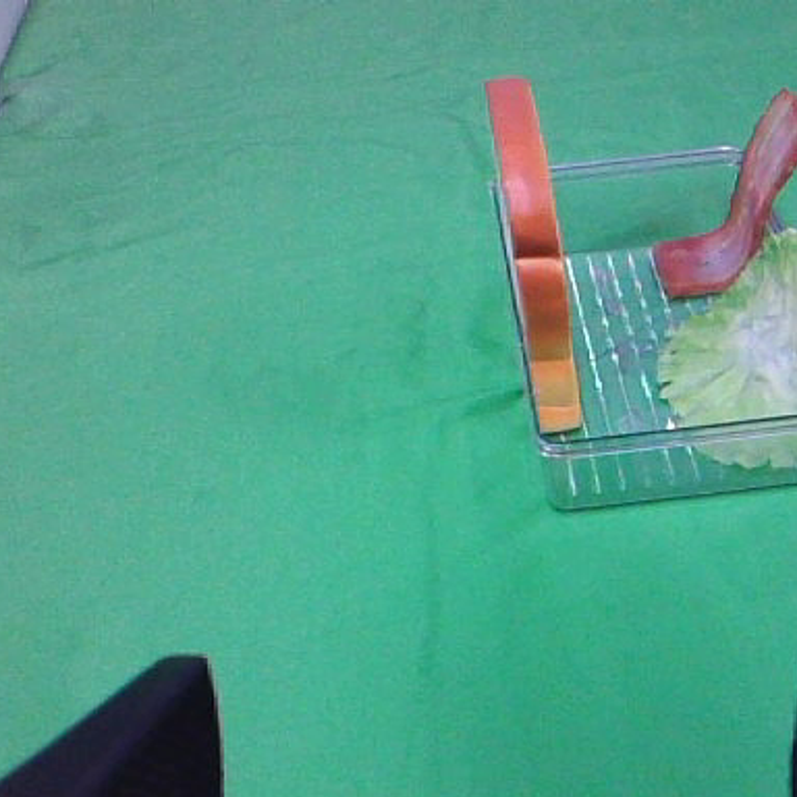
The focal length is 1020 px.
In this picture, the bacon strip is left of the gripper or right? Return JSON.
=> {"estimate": "right"}
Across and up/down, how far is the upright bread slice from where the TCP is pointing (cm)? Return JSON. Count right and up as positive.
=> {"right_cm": 1.6, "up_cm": 0.6}
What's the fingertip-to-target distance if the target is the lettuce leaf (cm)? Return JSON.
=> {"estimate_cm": 38.7}
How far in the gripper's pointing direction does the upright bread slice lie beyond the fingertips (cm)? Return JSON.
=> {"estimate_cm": 29.4}
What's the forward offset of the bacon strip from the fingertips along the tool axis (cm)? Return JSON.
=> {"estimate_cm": 42.9}
